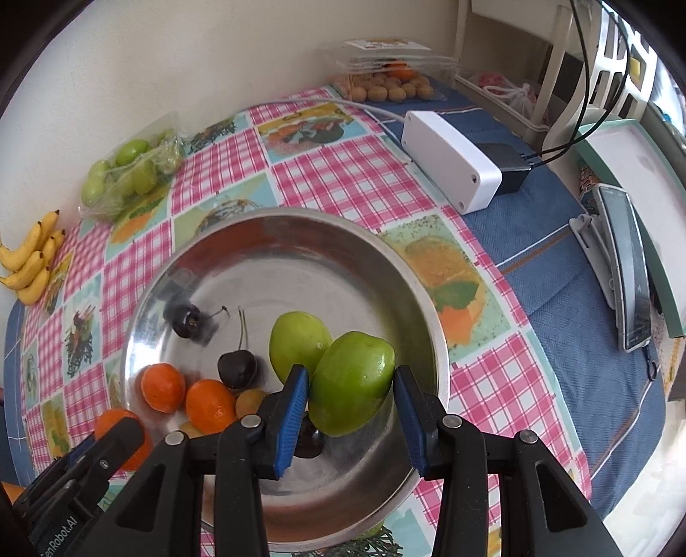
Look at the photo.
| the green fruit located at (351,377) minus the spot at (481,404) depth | -4 cm |
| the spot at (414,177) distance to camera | 23 cm |
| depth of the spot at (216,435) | 7 cm |
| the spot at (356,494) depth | 13 cm |
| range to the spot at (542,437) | 13 cm |
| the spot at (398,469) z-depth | 12 cm |
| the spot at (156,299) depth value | 17 cm |
